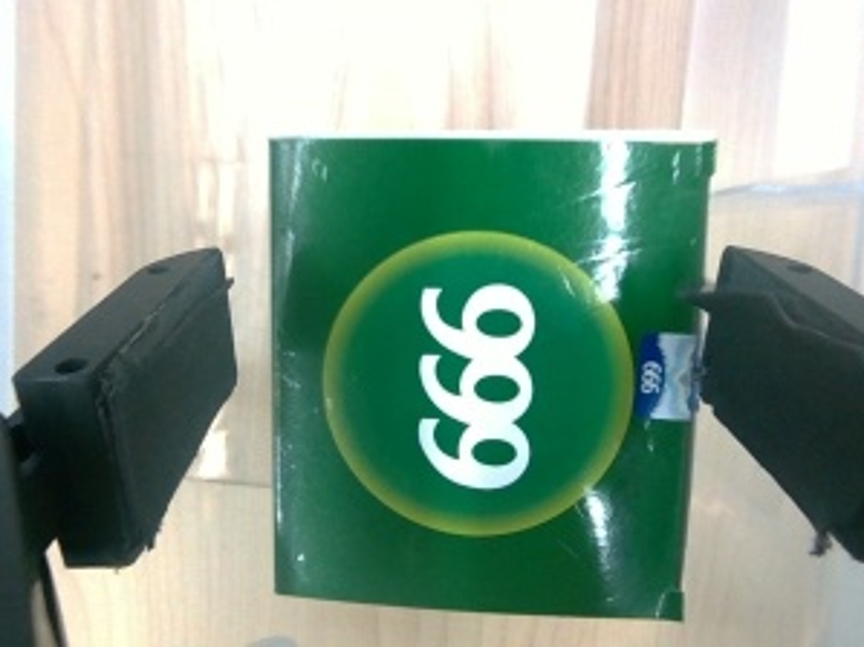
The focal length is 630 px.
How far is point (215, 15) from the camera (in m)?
0.184
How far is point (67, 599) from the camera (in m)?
0.209
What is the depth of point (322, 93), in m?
0.185
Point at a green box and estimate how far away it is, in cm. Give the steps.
Position in the image: (489, 255)
Endpoints: (494, 134), (494, 610)
Size in pixels = 610 - 134 = 476 px
Actual size ≈ 8.6 cm
Depth = focal length * actual size / size in pixels = 630 * 8.6 / 476 = 11.4 cm
